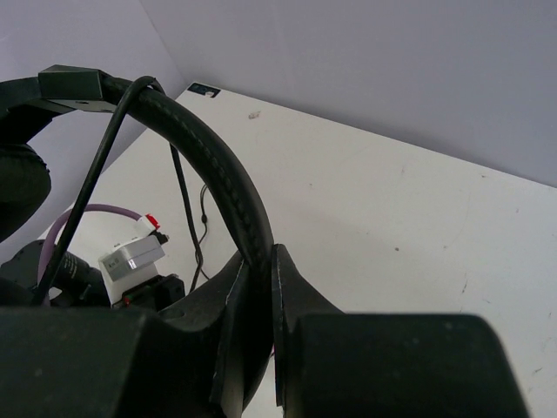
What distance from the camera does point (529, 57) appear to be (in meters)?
0.435

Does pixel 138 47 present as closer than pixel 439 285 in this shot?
No

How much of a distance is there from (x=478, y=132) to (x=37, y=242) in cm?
64.6

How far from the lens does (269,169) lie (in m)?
0.725

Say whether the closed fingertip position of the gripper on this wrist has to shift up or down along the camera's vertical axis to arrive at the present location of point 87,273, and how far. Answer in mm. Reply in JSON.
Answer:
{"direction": "down", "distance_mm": 48}

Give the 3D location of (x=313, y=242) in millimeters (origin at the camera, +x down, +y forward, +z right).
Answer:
(50, 606, 62)

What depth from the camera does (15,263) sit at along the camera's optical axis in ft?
1.119

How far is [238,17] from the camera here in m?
0.683

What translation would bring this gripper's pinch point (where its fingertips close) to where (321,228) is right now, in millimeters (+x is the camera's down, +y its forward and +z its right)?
(10, 468, 84)

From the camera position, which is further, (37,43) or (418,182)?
(37,43)

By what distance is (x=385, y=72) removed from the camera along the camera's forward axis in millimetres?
585

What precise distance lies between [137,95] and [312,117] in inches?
27.35

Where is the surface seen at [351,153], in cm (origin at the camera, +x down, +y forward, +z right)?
(-12.3, 69.3, 14.7)

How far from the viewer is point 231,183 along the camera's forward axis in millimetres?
112

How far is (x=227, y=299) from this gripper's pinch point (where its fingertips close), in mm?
60

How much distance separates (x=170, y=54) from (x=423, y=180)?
2.408 ft

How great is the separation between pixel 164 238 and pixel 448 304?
410 millimetres

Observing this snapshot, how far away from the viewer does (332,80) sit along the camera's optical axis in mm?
675

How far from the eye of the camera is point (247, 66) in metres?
0.793

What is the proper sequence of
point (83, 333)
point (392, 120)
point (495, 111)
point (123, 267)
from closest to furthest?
1. point (83, 333)
2. point (123, 267)
3. point (495, 111)
4. point (392, 120)

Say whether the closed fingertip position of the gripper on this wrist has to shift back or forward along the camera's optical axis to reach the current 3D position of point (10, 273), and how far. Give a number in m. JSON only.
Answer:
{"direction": "forward", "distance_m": 0.184}

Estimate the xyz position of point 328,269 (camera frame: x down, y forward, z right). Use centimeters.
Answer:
(9.3, 57.3, 8.3)

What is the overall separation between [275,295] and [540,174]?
631 mm

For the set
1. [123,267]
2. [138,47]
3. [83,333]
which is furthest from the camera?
[138,47]

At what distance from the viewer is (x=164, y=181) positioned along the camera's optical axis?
0.784m

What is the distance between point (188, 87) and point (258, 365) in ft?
3.261

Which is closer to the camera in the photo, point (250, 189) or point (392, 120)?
point (250, 189)
